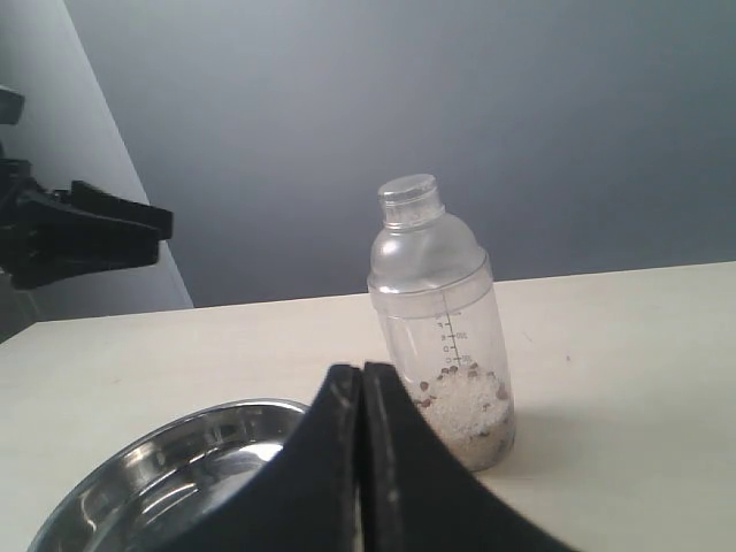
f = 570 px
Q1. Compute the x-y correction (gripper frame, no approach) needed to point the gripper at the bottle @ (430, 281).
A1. 1.6 inches to the right, 2.2 inches down

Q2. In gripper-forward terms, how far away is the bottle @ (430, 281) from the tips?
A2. 7.6 inches

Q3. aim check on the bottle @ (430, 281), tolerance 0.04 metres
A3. nope

